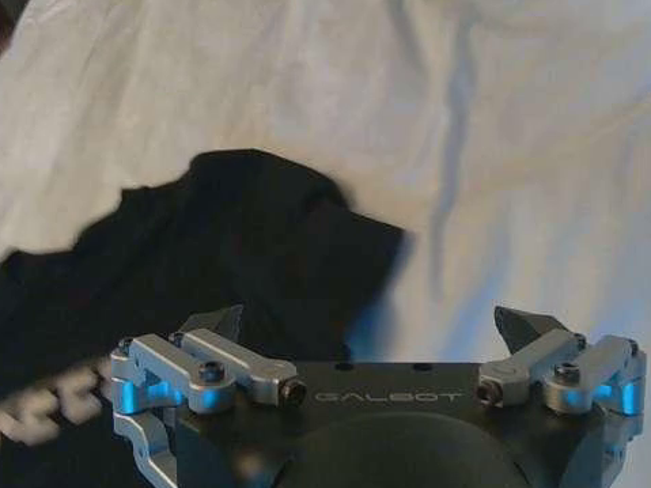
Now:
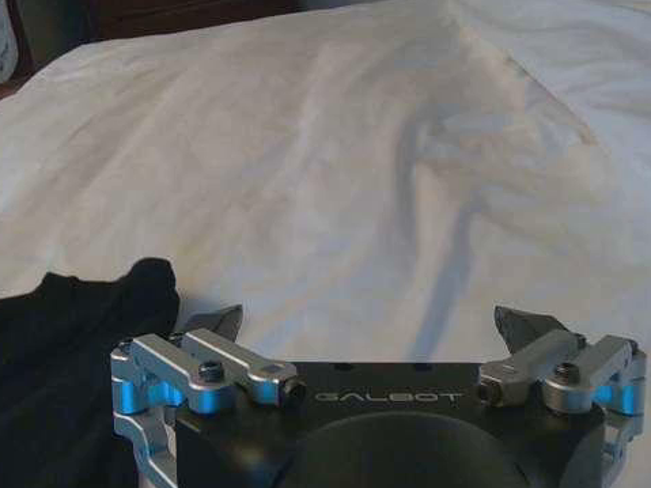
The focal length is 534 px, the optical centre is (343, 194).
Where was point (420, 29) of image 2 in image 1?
out of view
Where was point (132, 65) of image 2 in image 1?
out of view
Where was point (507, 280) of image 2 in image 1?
[512, 77]
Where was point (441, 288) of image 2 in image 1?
[455, 101]
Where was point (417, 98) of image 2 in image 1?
out of view
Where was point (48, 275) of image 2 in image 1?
[122, 191]
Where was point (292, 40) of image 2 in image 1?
out of view
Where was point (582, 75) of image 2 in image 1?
out of view
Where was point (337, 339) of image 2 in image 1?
[378, 168]
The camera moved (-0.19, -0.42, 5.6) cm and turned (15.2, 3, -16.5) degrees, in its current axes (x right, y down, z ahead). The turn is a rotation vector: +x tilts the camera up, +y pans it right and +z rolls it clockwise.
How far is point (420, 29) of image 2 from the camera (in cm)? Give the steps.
Match in image 1: out of view, so can't triangulate
Estimated depth ≈ 107.6 cm
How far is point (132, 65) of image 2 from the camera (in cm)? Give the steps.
Match in image 1: out of view, so can't triangulate
Estimated depth ≈ 118.6 cm
